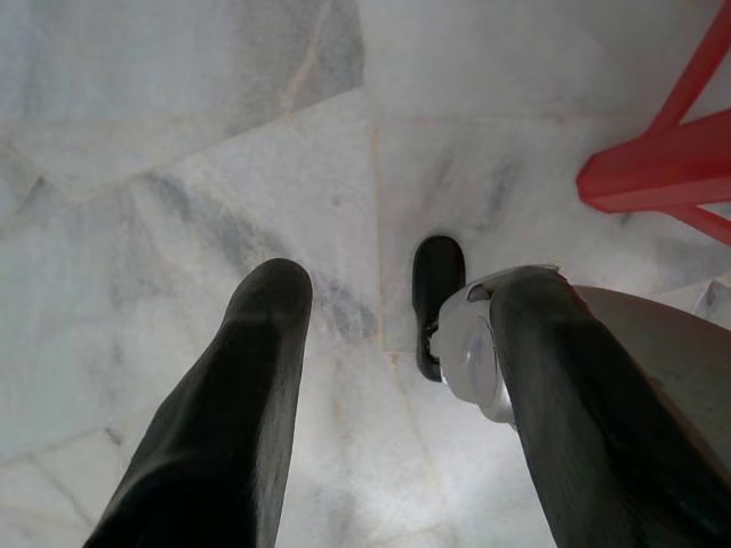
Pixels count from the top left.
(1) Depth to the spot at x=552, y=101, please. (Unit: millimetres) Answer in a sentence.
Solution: The spot at x=552, y=101 has a depth from the camera of 611 mm.
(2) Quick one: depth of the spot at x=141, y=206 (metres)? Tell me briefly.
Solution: The spot at x=141, y=206 is at a depth of 0.658 m.
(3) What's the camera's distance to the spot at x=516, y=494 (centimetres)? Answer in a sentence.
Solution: In camera coordinates, the spot at x=516, y=494 has a depth of 67.3 cm.
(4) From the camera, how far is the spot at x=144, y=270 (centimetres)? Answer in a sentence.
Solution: The z-distance from the camera to the spot at x=144, y=270 is 66.9 cm.
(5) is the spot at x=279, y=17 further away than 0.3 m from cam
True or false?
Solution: true
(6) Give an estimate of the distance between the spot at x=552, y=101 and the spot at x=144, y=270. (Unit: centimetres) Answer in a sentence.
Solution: The actual distance between the spot at x=552, y=101 and the spot at x=144, y=270 is close to 61.4 cm.
